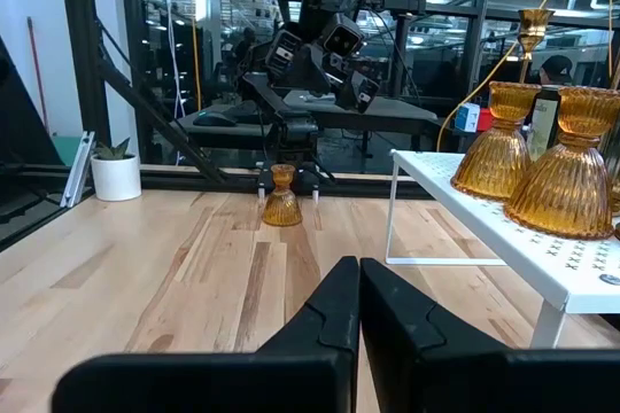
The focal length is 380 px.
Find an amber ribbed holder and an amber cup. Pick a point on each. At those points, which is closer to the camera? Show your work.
Amber ribbed holder: at (496, 162), depth ≈ 30.5 cm
Amber cup: at (281, 213), depth ≈ 60.8 cm
Compare the depths: 30.5 < 60.8
Closer to the camera: amber ribbed holder
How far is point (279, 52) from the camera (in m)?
0.53
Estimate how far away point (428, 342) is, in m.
0.06
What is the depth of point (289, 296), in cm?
41.9
